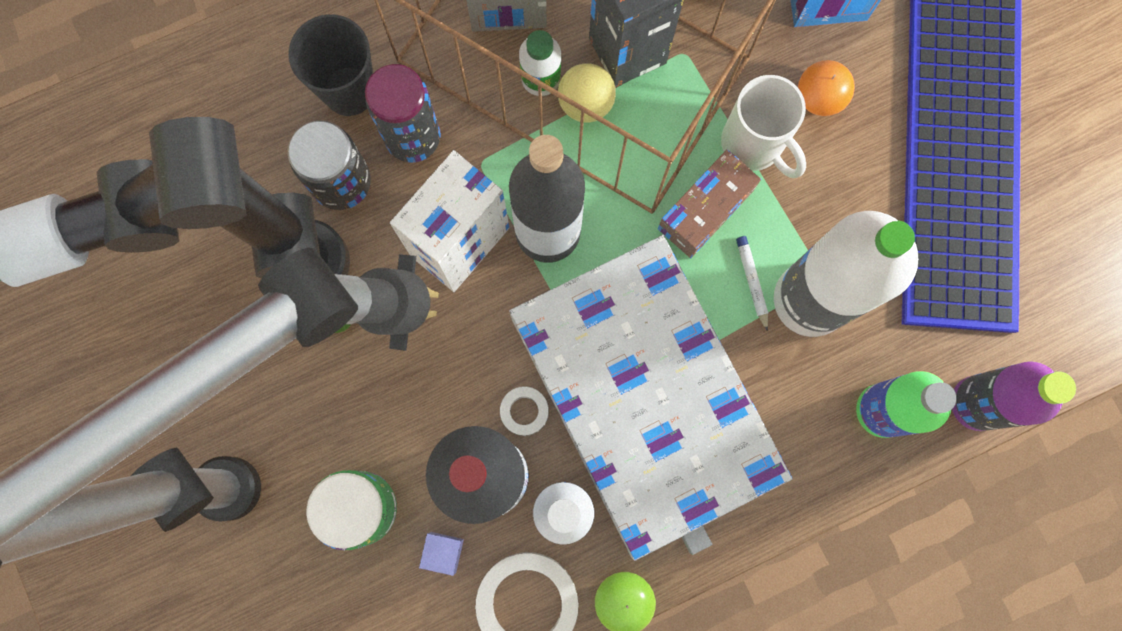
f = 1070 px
extra depth of the surface at column 50, row 570 over the bottle seen at column 847, row 274: 19.8 cm
the surface at column 462, row 628 depth: 117.0 cm
spatial distance the bottle seen at column 847, row 274 to the box seen at column 708, row 203: 25.1 cm
depth to the box seen at column 708, row 203: 119.2 cm
